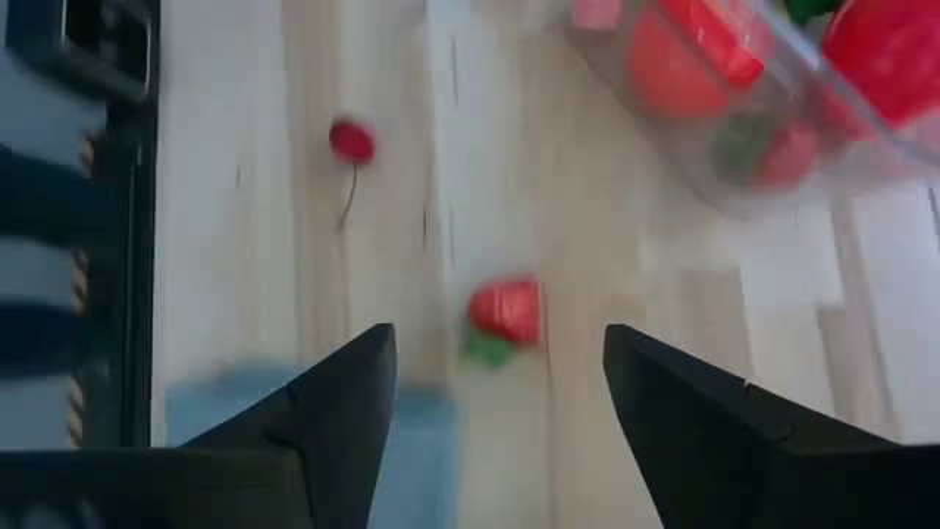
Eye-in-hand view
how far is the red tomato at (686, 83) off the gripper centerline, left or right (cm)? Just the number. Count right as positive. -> 7.5
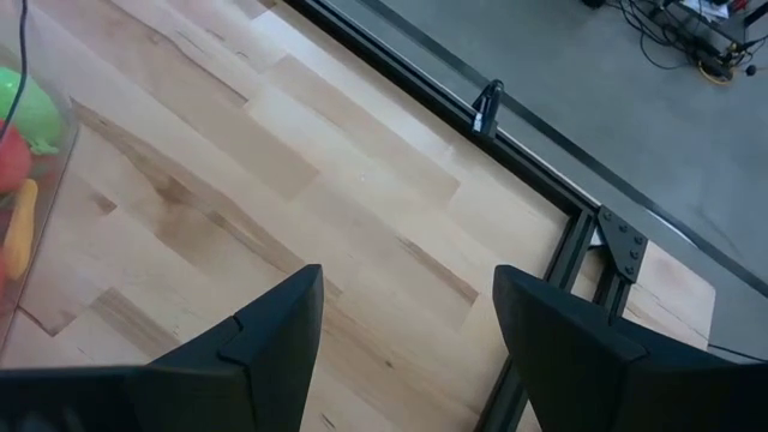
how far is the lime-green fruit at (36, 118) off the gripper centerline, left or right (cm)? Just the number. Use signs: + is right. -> -28.1
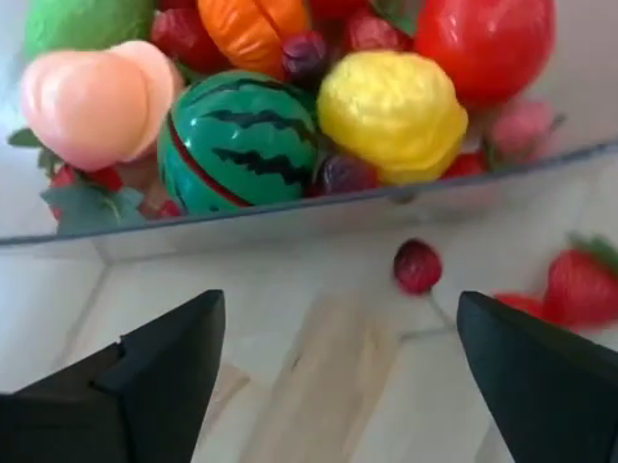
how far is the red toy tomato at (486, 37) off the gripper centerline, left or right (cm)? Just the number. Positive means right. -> 5.6
